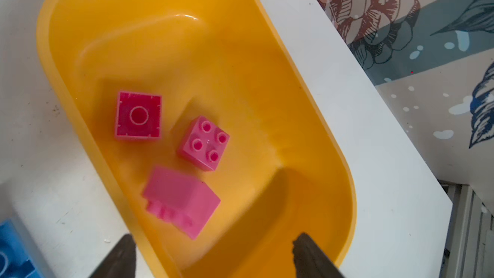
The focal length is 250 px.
1. Would the yellow plastic tray at column 159, row 24 be on the left or right hand side of a person facing the camera head-on?
[A] right [B] left
A
2. If a grasp were aimed at the exact centre of this view, on which side of the yellow plastic tray at column 159, row 24 would the gripper close, right or left?
[A] left [B] right
B
